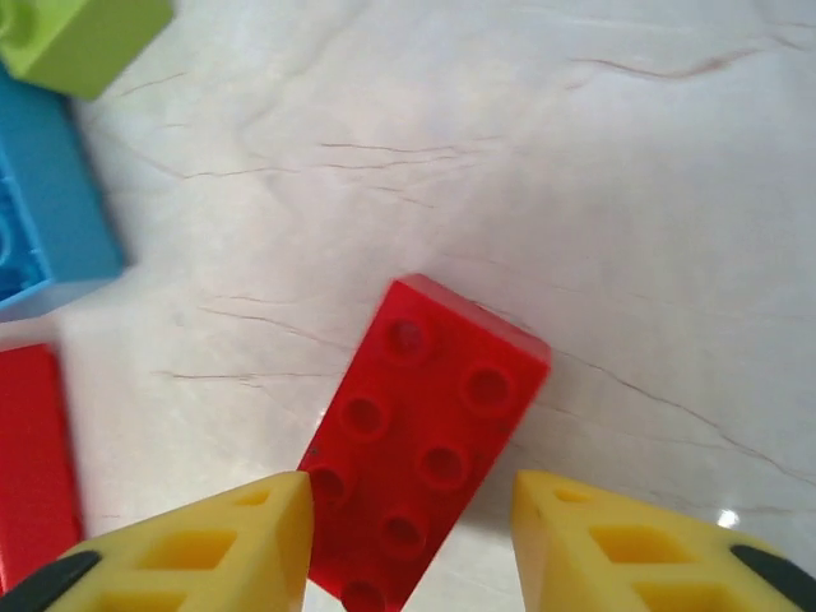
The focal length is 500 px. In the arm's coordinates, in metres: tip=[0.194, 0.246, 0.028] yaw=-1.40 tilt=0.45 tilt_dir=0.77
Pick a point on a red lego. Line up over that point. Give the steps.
Red lego: at (431, 427)
Going straight down, the gripper lands at: (410, 496)
Error right in the picture: about 0.005 m
Error up in the picture: about 0.014 m
Picture right, in the arm's axes = (cos(yaw), sin(yaw)) = (cos(-1.40), sin(-1.40)) = (0.170, -0.985)
Picture up, in the arm's axes = (-sin(yaw), cos(yaw)) = (0.985, 0.170)
Move = error right * picture right + error up * picture up = 0.005 * (0.170, -0.985) + 0.014 * (0.985, 0.170) = (0.015, -0.003) m
New position = tip + move = (0.194, 0.246) + (0.015, -0.003) = (0.209, 0.243) m
Distance to move = sqrt(0.015^2 + (-0.003)^2) = 0.015 m
Lined up before the move (within 0.02 m)? 0.015 < 0.02, so yes
